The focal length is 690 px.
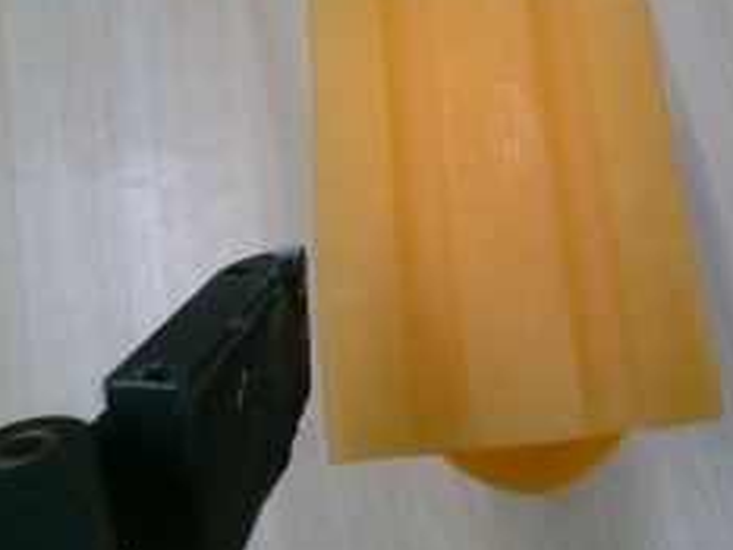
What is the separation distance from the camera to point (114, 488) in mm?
71

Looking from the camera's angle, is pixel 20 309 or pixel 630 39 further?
pixel 20 309

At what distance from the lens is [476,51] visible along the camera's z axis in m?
0.135

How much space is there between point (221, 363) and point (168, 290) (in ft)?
0.522

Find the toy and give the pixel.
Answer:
(508, 183)

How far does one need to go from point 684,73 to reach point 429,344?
0.159 meters

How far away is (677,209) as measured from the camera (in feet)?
0.406

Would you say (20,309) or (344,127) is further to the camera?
(20,309)

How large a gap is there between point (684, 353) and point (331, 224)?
0.070m

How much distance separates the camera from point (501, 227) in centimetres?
12.6

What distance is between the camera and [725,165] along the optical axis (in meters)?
0.210

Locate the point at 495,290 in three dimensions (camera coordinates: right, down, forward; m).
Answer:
(0.024, 0.003, 0.124)

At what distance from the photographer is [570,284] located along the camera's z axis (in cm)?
12.3

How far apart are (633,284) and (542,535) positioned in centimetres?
10.3

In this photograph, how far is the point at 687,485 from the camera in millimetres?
192

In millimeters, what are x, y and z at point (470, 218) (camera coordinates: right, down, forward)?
(20, -11, 128)

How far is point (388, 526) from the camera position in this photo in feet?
0.658

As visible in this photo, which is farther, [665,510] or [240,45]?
[240,45]
